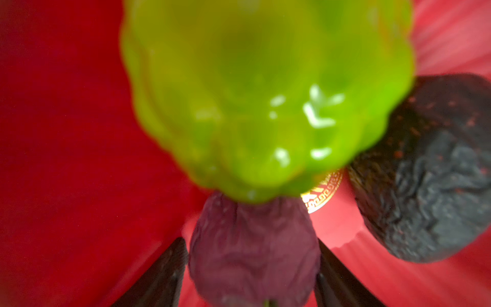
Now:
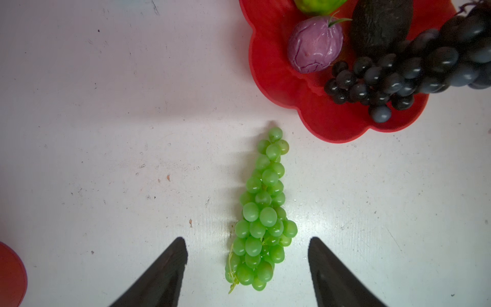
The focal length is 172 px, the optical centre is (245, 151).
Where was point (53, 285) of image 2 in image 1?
out of view
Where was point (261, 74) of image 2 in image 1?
out of view
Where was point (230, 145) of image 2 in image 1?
out of view
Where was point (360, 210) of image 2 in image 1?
out of view
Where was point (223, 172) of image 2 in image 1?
out of view
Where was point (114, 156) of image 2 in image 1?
out of view
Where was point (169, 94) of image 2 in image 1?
out of view
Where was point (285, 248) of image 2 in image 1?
out of view
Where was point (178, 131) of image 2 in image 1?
out of view
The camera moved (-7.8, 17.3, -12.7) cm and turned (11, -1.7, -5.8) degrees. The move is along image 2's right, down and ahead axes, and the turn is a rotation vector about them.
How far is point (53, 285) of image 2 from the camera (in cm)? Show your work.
Same point in image 1: out of view, so can't triangulate
Estimated depth ≈ 22.1 cm
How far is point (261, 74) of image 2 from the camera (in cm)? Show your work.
Same point in image 1: out of view, so can't triangulate
Estimated depth ≈ 18.8 cm
